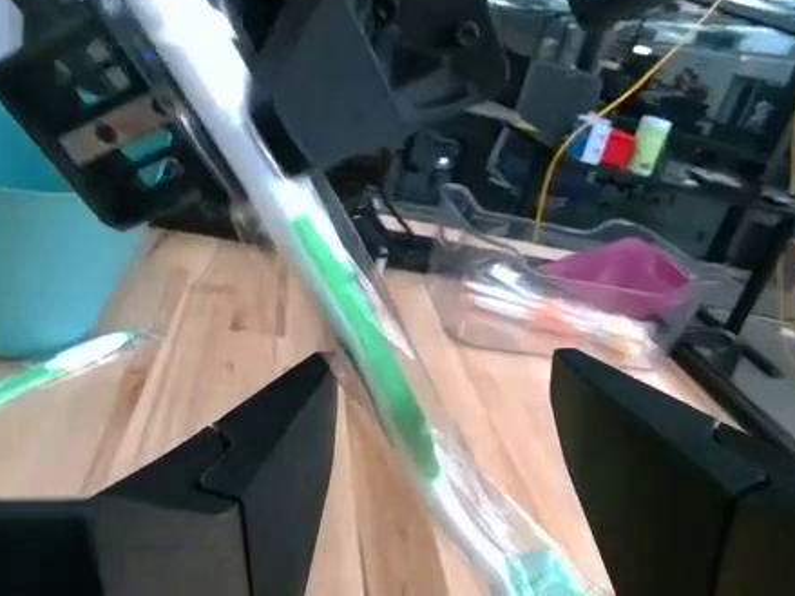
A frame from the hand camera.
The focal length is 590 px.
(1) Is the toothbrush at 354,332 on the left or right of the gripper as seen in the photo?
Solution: left
